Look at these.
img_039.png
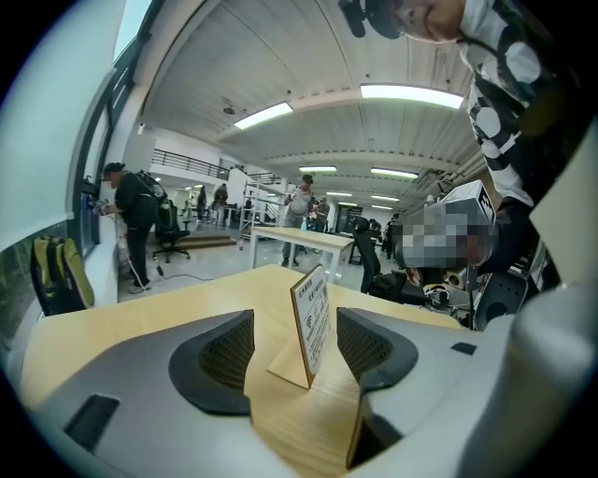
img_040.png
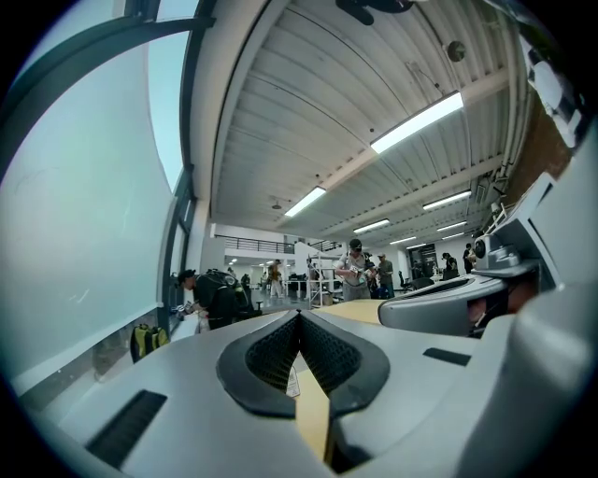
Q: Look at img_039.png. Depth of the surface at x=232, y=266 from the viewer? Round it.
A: 2.2 m
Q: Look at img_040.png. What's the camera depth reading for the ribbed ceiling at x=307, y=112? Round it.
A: 1.3 m
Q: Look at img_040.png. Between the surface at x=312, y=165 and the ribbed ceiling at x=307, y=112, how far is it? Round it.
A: 0.9 m
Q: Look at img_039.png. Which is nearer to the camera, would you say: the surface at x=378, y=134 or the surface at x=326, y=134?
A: the surface at x=378, y=134
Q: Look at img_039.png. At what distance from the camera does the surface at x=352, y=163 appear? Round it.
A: 3.5 m
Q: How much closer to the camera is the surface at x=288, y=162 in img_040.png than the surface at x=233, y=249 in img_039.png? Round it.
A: 1.0 m
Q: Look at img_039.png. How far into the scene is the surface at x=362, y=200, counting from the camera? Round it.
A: 4.9 m
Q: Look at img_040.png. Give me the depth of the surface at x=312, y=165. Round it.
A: 2.1 m
